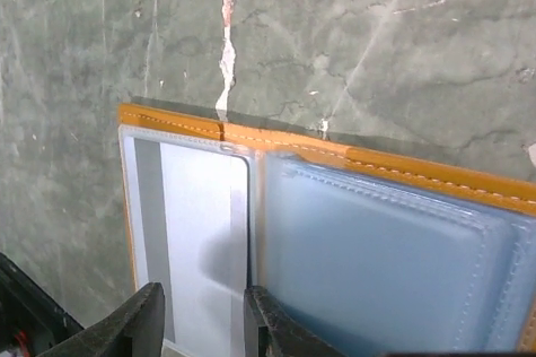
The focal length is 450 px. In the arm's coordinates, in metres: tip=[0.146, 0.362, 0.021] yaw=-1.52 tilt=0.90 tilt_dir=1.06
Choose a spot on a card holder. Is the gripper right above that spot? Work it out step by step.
Card holder: pixel (385, 267)
Spot straight below the gripper: (224, 285)
Error right in the image ≈ 0.054 m
Error up in the image ≈ 0.028 m
Image right, in the arm's axes = (cos(yaw), sin(yaw)) = (cos(-1.52), sin(-1.52)) = (0.051, -0.999)
Image up, in the arm's axes = (-sin(yaw), cos(yaw)) = (0.999, 0.051)
Move = error right · image right + error up · image up = 0.054 · (0.051, -0.999) + 0.028 · (0.999, 0.051) = (0.031, -0.053) m
Target = tip + move = (0.146, 0.362) + (0.031, -0.053) = (0.177, 0.309) m
Distance to move = √(0.031² + (-0.053)²) = 0.061 m
Lined up (within 0.02 m)? 0.061 ≥ 0.02, so no
